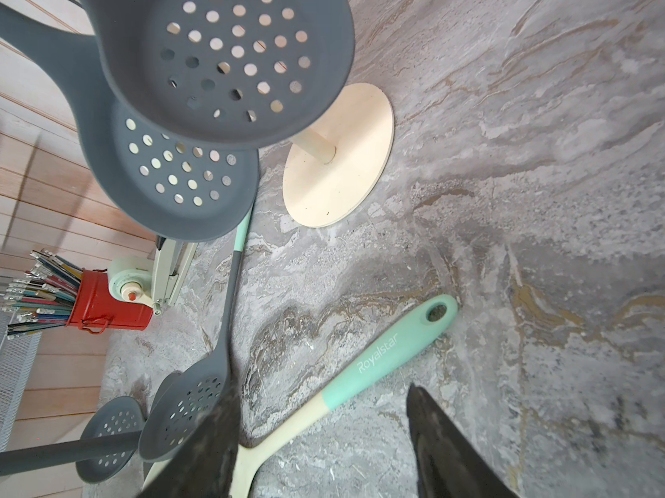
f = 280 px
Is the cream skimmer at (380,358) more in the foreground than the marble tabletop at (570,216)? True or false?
False.
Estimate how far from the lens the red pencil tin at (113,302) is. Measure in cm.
48.2 centimeters.
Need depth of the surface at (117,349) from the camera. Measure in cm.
63.6 centimeters.
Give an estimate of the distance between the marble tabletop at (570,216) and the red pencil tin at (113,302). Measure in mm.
616 millimeters.
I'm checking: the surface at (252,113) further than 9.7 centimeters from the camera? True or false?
True.
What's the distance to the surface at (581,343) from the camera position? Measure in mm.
127 millimeters.
